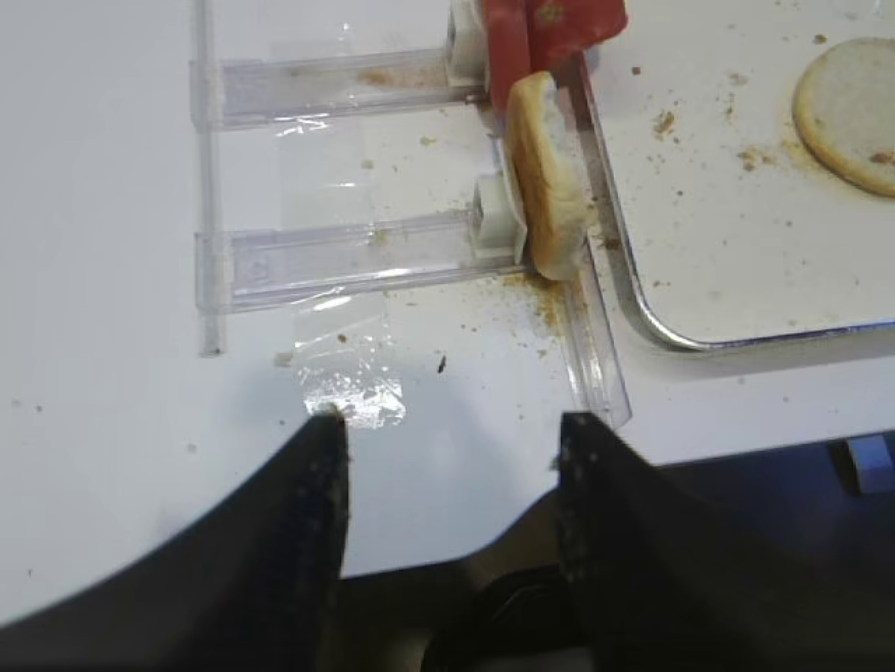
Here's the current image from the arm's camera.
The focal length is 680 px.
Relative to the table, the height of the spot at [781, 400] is 0.0 cm.
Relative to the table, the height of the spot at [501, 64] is 5.4 cm.
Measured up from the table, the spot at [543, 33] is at 4.5 cm.
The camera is 30.6 cm above the table.
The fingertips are 18.3 cm off the table.
